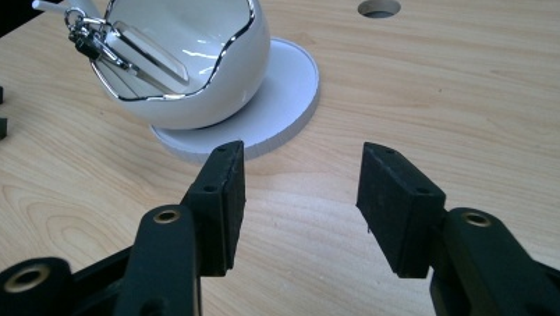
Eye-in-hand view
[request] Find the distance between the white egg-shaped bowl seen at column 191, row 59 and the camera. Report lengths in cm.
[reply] Around 27.7 cm.
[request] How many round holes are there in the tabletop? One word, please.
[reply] One
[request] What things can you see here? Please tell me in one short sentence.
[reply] A white bowl-like container with a wavy silver rim and a metal clip or chain on it, a round pale base, a wood-grain table with a hole, and black gripper fingers.
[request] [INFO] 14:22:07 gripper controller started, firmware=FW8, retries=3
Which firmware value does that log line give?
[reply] FW8
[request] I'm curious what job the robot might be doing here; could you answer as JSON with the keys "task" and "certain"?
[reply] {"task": "possibly reaching toward the white container or something in it", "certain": false}
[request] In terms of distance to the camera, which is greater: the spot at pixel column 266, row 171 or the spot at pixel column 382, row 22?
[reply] The spot at pixel column 382, row 22.
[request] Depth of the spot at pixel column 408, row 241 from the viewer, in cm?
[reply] Around 7.8 cm.
